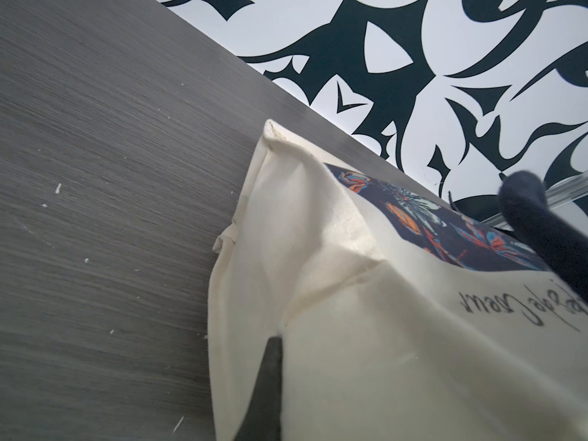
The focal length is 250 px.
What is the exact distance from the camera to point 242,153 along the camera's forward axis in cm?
34.6

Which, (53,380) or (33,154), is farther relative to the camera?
(33,154)

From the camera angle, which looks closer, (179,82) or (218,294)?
(218,294)

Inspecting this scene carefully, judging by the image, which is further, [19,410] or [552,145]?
[552,145]

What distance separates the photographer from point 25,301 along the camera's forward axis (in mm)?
160

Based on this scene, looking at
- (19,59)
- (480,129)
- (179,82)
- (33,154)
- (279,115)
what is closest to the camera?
(33,154)

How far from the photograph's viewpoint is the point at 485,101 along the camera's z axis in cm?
53.1

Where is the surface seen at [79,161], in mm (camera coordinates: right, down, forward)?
(-202, -52, 218)

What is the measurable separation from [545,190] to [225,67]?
85.0cm

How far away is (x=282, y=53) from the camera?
477mm

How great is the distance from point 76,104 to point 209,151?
14.1 cm

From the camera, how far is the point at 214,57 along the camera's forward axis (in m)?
0.421

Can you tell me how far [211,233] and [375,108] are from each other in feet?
1.522

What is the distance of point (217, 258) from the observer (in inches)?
9.97

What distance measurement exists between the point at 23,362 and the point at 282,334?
18.1cm

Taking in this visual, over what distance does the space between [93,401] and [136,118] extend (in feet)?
0.841

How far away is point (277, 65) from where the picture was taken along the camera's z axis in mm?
493

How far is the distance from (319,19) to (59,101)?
41.7cm

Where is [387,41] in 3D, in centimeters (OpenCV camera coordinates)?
(17.1, -31.1, 45.8)

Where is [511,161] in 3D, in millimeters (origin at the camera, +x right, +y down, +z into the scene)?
(536, -137, 638)

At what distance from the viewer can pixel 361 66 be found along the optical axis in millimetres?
489

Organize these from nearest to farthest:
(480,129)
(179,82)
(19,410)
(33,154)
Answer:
1. (19,410)
2. (33,154)
3. (179,82)
4. (480,129)

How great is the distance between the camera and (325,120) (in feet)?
1.734
